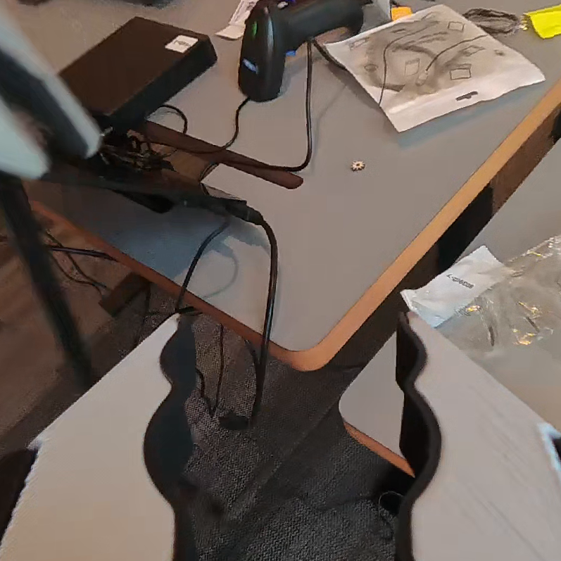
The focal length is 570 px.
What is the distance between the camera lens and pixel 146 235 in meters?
0.643

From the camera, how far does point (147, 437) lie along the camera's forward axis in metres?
0.091

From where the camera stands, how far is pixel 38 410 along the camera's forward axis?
5.043 feet

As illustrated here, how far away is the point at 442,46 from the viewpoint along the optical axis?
0.671m

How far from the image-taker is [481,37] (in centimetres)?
68.9

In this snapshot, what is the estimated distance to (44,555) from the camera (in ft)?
0.227

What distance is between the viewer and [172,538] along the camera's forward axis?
2.82 inches

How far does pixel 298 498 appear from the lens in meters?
1.160

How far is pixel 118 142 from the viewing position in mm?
777
